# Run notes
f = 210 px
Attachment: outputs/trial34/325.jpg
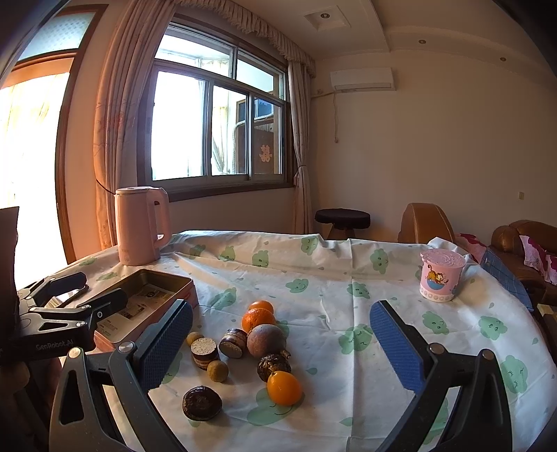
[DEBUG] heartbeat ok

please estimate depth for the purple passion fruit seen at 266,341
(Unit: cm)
22.2 centimetres
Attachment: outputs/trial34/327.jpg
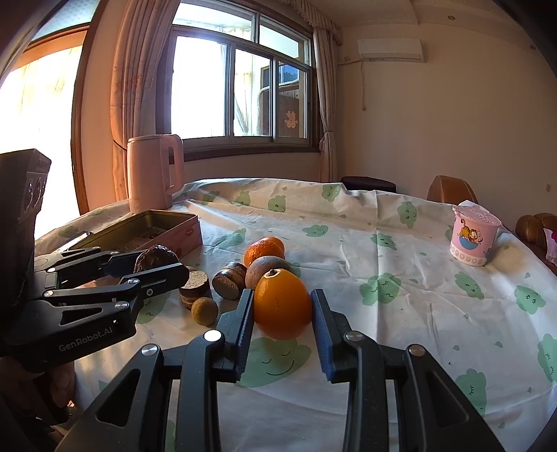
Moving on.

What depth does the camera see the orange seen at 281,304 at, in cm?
10.1 centimetres
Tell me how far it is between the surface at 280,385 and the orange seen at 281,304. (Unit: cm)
7.6 centimetres
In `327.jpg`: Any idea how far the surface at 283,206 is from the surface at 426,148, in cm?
223.6 centimetres
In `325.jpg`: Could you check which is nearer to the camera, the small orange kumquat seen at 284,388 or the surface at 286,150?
the small orange kumquat seen at 284,388
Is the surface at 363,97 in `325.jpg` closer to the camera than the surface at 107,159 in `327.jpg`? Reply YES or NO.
NO
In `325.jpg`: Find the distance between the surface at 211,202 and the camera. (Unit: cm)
159.4 centimetres
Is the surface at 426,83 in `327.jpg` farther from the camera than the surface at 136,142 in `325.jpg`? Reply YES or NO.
YES
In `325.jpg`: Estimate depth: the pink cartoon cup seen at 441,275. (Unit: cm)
31.3 centimetres
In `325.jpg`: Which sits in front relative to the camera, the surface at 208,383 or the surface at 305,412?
the surface at 305,412
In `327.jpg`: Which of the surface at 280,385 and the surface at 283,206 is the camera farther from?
the surface at 283,206
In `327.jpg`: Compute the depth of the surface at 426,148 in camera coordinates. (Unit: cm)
176.9 centimetres
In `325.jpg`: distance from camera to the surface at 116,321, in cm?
27.2 centimetres
